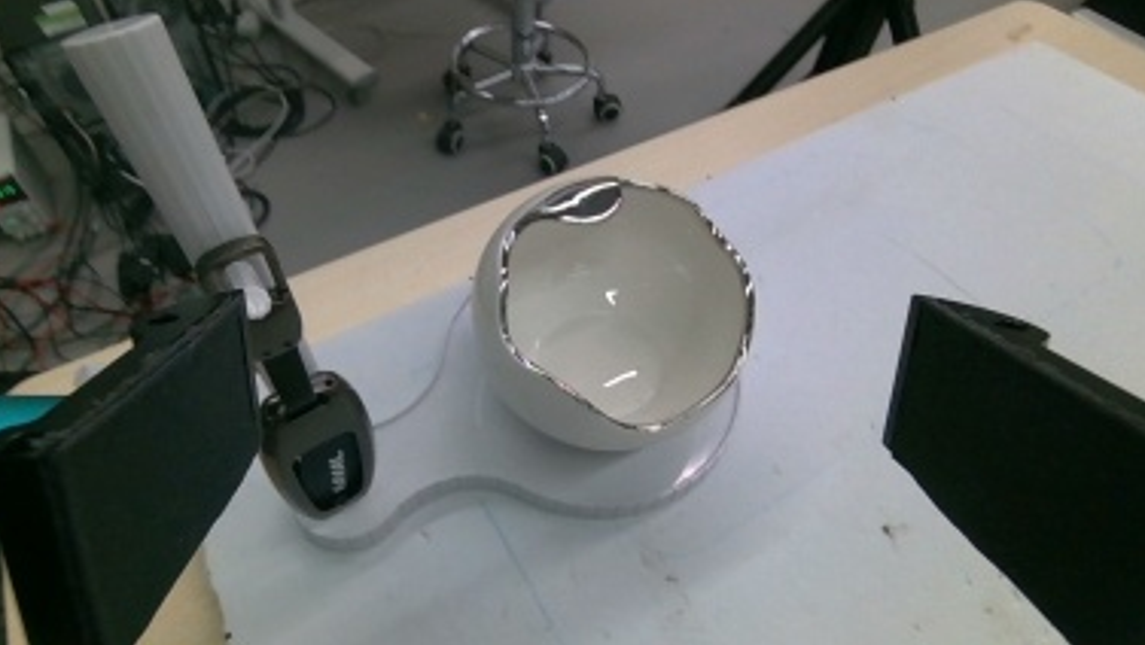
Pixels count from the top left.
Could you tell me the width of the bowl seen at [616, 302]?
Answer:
It measures about 13 cm.
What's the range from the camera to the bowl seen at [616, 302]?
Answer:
The depth is 37 cm.
